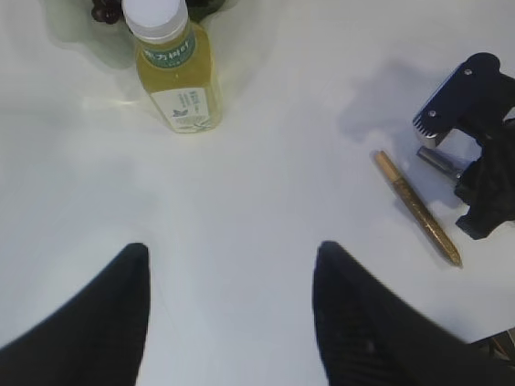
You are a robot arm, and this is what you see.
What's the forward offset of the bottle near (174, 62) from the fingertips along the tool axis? The bottle near (174, 62) is 229 millimeters ahead.
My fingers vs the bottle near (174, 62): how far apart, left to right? 39 millimeters left, more or less.
